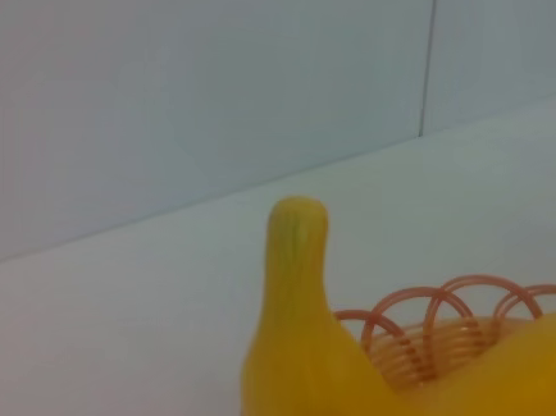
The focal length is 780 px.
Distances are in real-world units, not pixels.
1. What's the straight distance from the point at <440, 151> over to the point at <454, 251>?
Just about 7.4 in.
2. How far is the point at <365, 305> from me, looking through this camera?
Somewhere near 15.8 in.
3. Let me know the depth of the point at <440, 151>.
24.9 in from the camera.
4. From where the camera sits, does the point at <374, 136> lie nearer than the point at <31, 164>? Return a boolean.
false
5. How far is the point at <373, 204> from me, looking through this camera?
Depth: 20.6 in.
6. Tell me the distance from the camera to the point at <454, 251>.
18.2 in.
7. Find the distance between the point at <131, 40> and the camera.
I'd say 17.1 in.
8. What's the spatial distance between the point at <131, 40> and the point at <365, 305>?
Best guess: 7.6 in.
